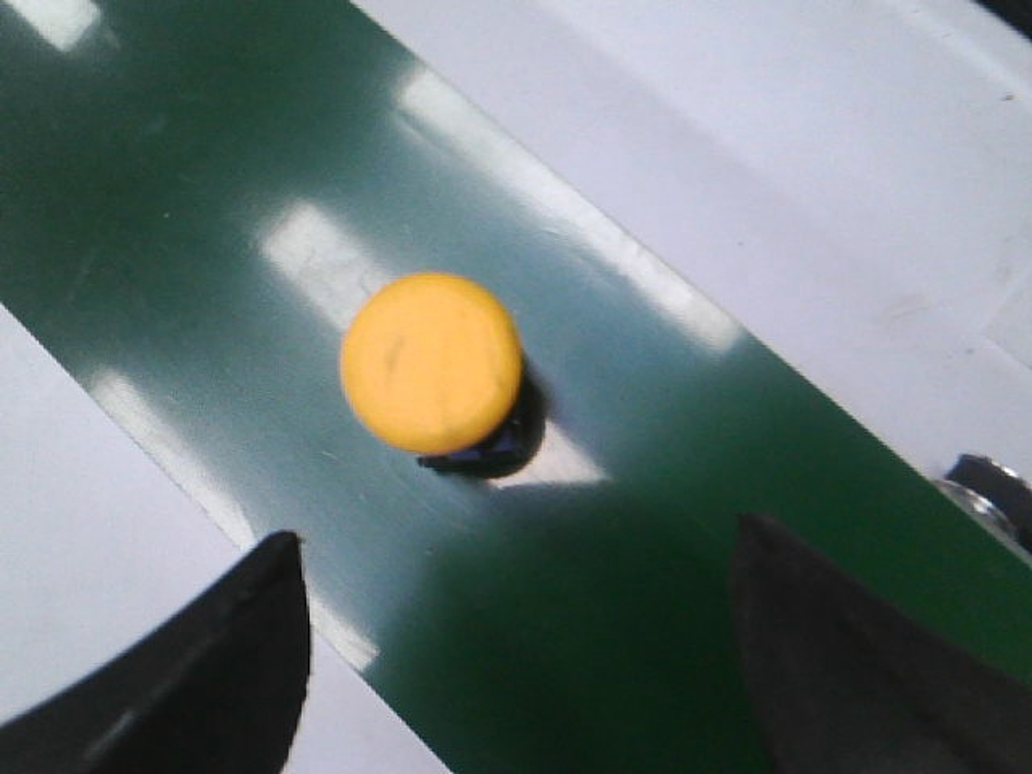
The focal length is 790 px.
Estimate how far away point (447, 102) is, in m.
0.25
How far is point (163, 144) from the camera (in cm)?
25.4
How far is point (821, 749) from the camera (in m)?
0.09
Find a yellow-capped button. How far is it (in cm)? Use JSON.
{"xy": [431, 355], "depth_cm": 12.7}
